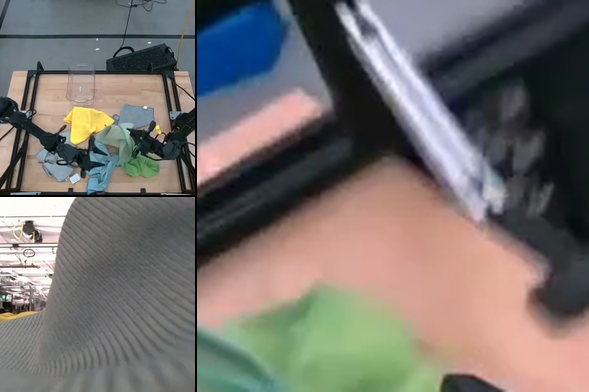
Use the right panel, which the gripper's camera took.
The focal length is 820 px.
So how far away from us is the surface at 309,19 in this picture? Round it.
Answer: Depth: 20 inches.
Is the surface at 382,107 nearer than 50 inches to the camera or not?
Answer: yes
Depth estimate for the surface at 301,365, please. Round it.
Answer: Roughly 15 inches from the viewpoint.
